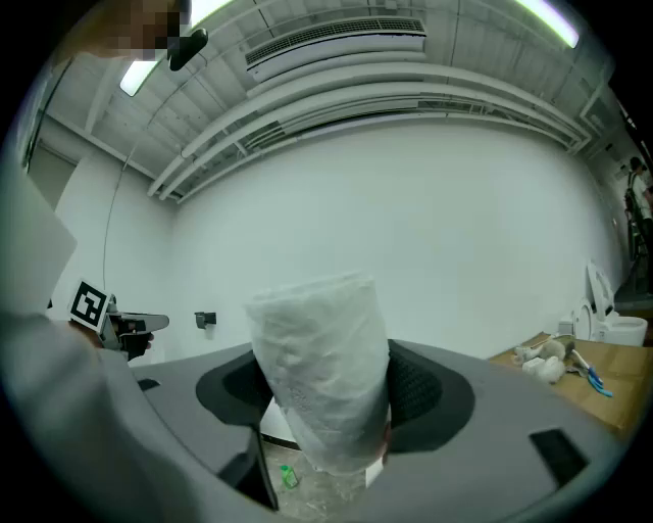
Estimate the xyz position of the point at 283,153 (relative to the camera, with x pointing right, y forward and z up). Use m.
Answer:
(-0.448, 1.331, 1.072)

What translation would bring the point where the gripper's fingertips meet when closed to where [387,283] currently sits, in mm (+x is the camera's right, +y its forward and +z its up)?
(351, 750, -79)

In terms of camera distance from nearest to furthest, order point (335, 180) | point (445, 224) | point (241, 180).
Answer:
point (445, 224) → point (335, 180) → point (241, 180)

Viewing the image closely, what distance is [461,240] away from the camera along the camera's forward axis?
782mm

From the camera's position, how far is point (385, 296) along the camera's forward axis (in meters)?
0.85

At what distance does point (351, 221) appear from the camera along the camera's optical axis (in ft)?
3.27

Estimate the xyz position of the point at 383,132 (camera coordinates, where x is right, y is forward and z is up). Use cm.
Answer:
(48.8, 108.7, 113.7)

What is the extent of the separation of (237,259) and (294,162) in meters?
1.01

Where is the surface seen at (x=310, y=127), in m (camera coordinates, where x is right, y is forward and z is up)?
(-0.167, 1.218, 1.299)

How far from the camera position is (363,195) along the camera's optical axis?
101.2 centimetres

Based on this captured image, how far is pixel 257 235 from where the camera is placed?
1191mm

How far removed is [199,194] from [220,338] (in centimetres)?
190.0

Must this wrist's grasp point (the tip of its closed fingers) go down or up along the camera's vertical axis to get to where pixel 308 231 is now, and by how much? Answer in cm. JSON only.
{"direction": "up", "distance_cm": 26.0}

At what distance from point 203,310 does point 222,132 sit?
1.83 metres

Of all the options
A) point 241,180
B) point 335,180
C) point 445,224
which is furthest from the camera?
point 241,180

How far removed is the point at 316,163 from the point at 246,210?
0.76 m

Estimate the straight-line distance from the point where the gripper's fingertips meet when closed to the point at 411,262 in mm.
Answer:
892

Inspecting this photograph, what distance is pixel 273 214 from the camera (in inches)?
46.81

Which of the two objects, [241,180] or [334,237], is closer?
[334,237]

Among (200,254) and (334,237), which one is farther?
(200,254)

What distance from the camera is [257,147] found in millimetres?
1313

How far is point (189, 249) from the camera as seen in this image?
1485 mm

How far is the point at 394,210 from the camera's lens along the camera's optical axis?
932 millimetres

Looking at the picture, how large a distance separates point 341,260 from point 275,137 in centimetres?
140.2

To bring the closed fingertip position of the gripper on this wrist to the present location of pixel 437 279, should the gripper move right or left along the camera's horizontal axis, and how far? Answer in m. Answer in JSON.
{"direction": "right", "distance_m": 0.643}

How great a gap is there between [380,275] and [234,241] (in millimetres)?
1240
